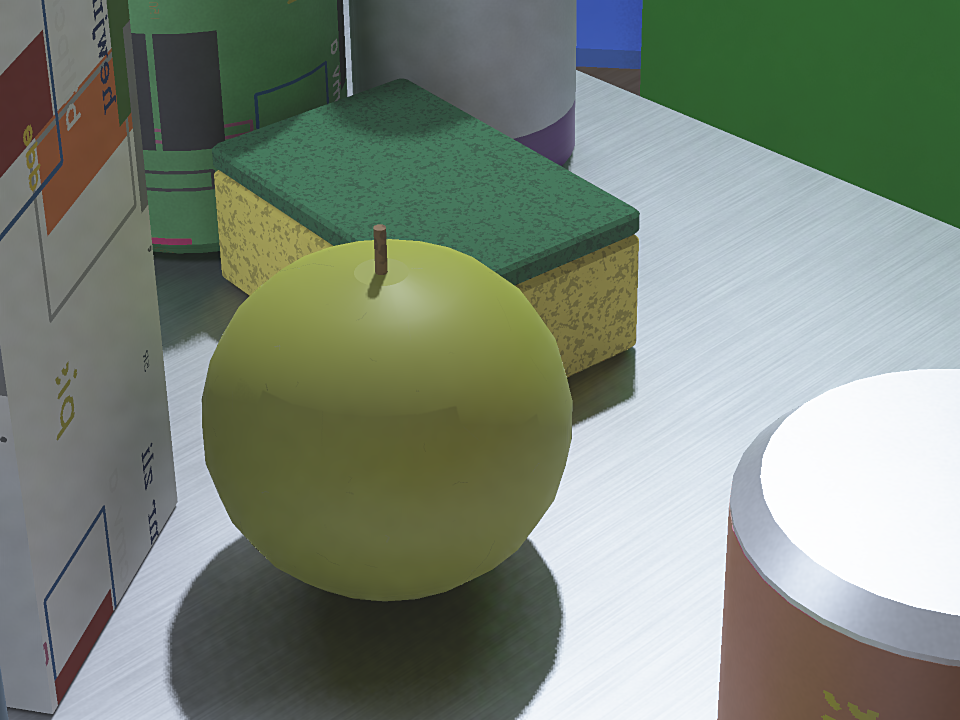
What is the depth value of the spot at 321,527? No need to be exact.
468mm
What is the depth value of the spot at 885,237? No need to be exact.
629mm
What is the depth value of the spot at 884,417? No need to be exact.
343mm
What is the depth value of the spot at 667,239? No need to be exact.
629mm
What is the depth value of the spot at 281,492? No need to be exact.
468mm
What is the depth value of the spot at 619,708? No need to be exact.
475mm
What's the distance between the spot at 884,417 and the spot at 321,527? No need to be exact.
155mm
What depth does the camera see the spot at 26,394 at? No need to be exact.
442mm
